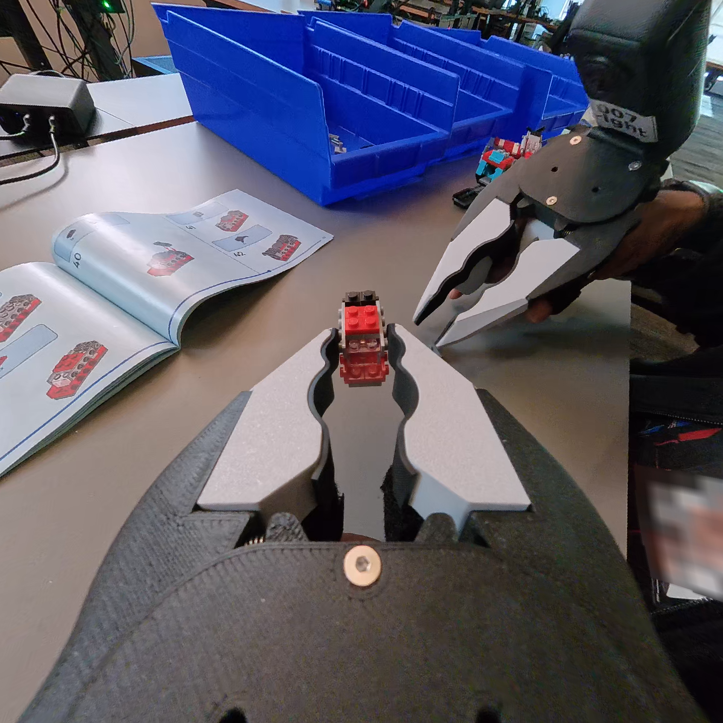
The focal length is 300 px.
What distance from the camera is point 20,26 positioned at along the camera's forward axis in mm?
1309

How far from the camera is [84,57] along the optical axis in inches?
44.67

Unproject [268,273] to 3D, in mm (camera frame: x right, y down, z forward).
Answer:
(-76, -72, 248)

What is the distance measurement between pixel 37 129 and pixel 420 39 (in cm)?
58.5

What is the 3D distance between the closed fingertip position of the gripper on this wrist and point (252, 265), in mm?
148

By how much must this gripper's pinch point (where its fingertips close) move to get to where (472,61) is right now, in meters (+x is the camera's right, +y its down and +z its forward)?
(0.182, -0.476, 0.345)

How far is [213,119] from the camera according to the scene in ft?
1.251

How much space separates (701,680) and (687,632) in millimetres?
17

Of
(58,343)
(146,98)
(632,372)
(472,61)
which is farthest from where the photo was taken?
(472,61)

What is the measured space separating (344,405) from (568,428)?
0.513ft

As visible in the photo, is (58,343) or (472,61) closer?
(58,343)

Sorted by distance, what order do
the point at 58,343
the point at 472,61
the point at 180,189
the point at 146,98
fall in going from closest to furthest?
the point at 58,343 < the point at 180,189 < the point at 146,98 < the point at 472,61

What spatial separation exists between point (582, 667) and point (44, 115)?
552 mm

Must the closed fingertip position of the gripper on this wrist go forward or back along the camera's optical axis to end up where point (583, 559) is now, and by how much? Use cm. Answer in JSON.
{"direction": "back", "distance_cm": 9.8}

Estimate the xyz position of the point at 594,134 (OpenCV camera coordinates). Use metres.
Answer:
(0.144, -0.140, 0.188)

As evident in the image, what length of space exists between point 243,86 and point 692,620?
0.515 m

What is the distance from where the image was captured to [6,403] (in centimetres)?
16.0

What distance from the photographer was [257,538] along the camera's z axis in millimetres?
65

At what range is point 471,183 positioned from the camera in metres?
0.430

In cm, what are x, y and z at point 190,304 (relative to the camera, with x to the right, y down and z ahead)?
(-10.8, -3.6, 19.2)

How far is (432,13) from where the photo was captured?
8.940 feet

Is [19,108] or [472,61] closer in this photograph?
[19,108]

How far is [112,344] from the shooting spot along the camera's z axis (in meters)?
0.183

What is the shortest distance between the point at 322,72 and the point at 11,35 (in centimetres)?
196.0

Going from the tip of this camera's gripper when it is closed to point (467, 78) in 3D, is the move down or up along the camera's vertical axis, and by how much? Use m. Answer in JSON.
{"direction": "up", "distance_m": 0.462}

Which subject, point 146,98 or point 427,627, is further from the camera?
point 146,98

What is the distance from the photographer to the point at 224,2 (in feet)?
5.551
